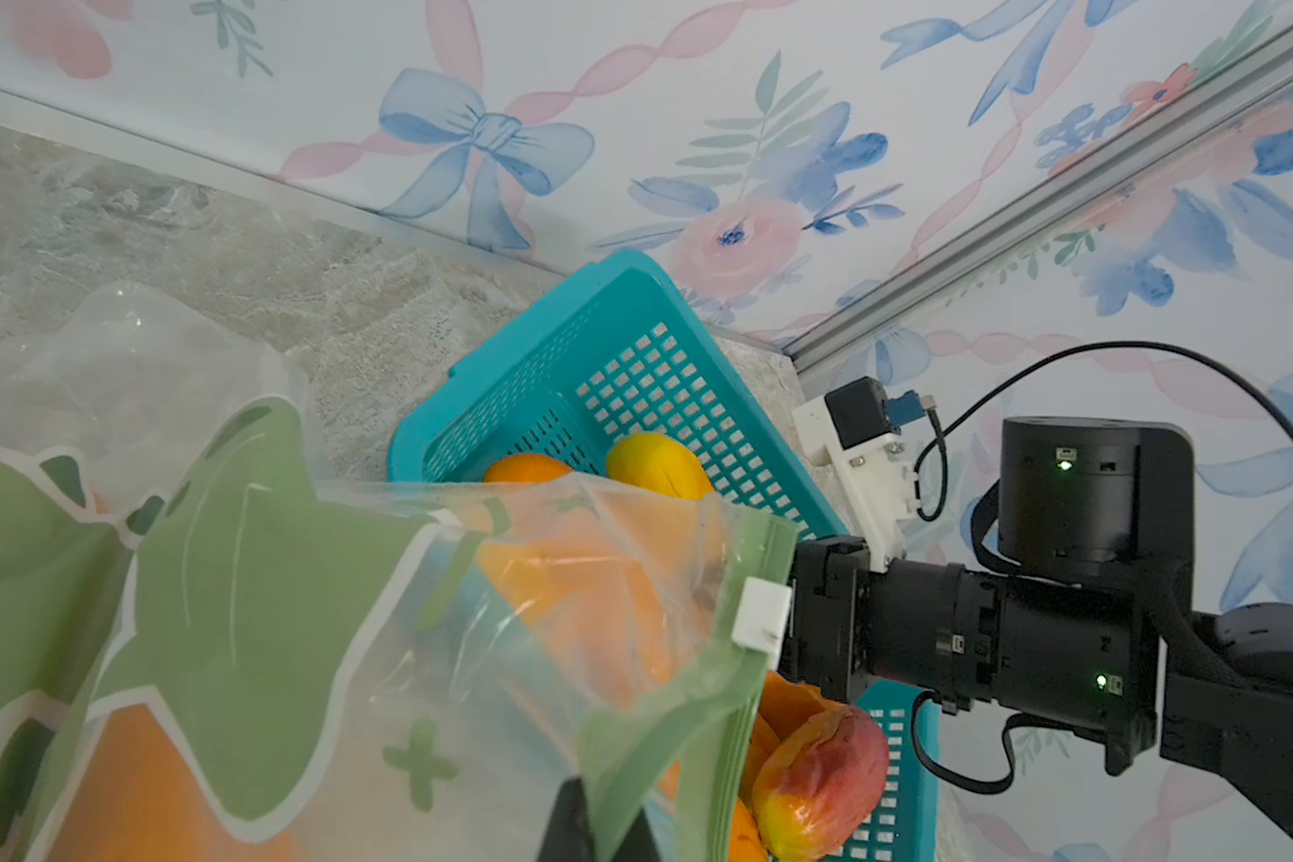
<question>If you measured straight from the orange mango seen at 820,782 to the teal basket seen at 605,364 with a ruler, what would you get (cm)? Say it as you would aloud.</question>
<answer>twenty-seven centimetres</answer>
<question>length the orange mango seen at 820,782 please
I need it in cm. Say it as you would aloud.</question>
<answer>nine centimetres</answer>
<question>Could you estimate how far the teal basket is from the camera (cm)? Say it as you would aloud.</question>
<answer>forty-nine centimetres</answer>
